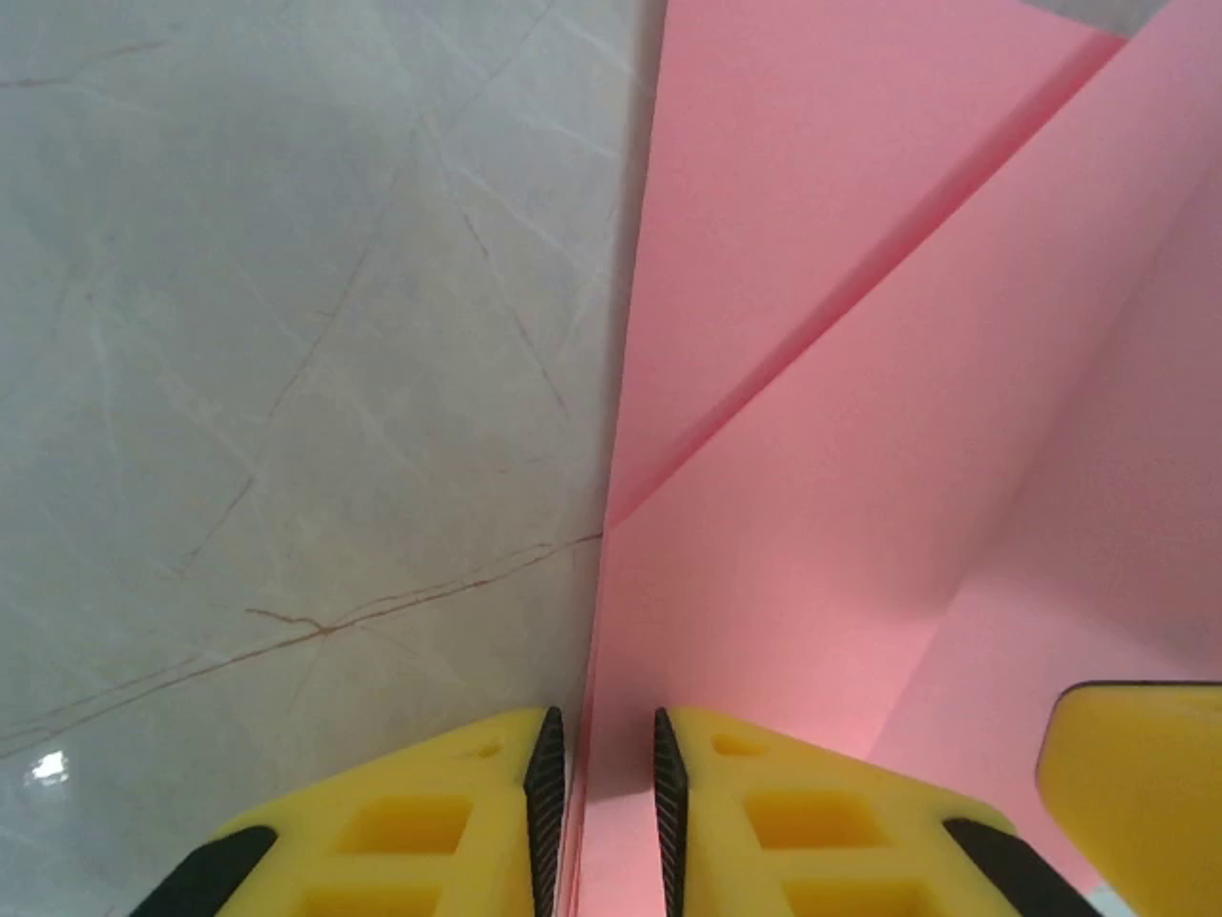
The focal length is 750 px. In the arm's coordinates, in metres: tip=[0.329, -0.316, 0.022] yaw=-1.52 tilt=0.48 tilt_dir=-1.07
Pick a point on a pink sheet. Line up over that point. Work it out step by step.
Pink sheet: at (905, 520)
Where the gripper would land: (601, 738)
Gap right in the image ~ 0.041 m
Gap up in the image ~ 0.025 m
Image right, in the arm's axes = (cos(yaw), sin(yaw)) = (cos(-1.52), sin(-1.52)) = (0.051, -0.999)
Image up, in the arm's axes = (-sin(yaw), cos(yaw)) = (0.999, 0.051)
Move = gap right * image right + gap up * image up = 0.041 * (0.051, -0.999) + 0.025 * (0.999, 0.051) = (0.027, -0.040) m
New position = tip + move = (0.329, -0.316) + (0.027, -0.040) = (0.356, -0.356) m
Length of the move = sqrt(0.027**2 + (-0.040)**2) = 0.048 m
Lined up before the move (within 0.02 m)? 0.048 >= 0.02, so no
